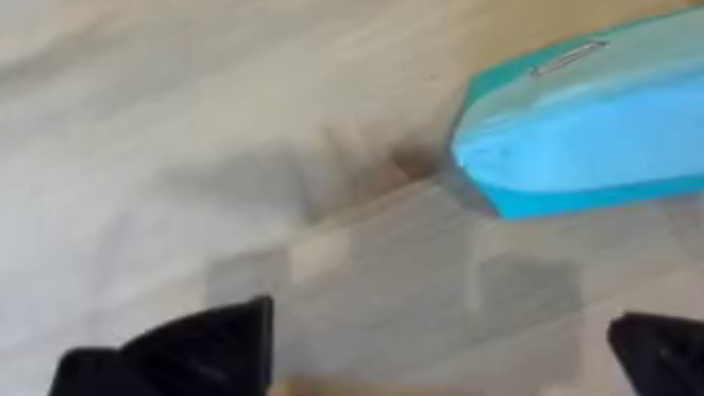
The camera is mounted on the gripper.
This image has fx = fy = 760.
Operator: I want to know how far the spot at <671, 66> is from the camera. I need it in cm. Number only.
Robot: 31.5
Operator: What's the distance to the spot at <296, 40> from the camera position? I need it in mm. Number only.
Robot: 406
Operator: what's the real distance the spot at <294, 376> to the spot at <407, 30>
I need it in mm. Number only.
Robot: 189
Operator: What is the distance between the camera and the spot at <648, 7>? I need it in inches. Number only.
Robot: 16.4
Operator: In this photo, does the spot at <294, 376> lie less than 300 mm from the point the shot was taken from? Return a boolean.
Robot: False
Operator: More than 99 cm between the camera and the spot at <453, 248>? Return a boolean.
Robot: False
